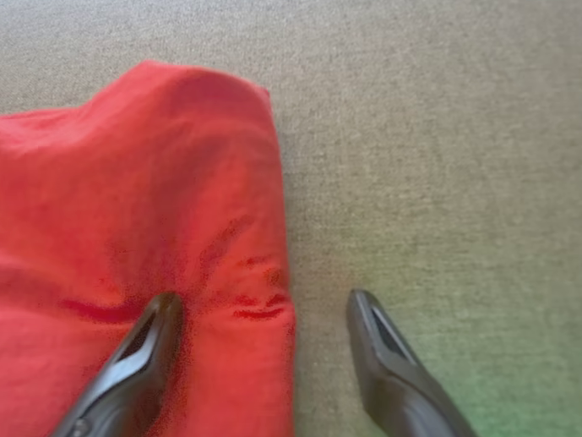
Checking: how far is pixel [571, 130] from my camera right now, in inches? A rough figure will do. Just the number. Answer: 5
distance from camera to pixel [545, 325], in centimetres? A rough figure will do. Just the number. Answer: 11
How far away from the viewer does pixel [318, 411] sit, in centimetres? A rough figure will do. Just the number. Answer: 10
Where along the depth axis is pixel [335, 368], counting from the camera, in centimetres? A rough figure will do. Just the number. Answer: 11
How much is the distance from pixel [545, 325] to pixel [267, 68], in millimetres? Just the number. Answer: 128
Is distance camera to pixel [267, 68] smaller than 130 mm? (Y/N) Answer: N
